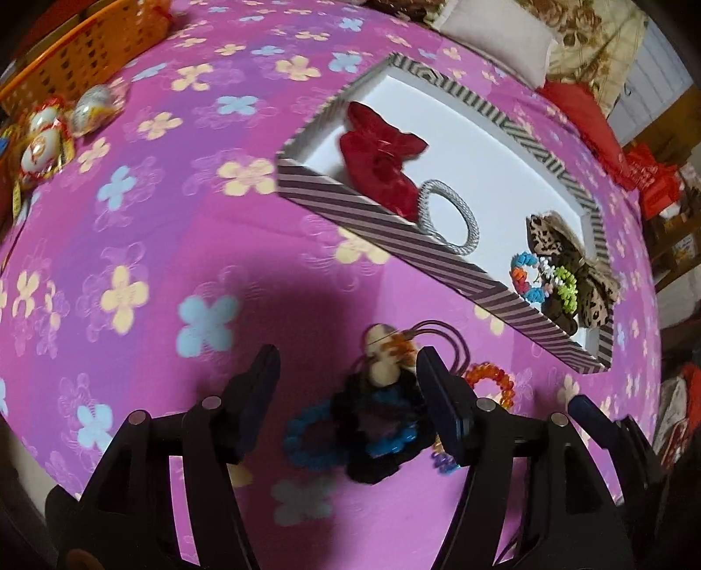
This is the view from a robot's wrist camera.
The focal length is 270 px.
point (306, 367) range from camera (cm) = 14.1
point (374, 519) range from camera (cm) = 11.9
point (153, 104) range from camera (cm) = 16.5
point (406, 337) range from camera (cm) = 15.8
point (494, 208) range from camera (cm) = 21.1
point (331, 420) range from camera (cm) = 13.2
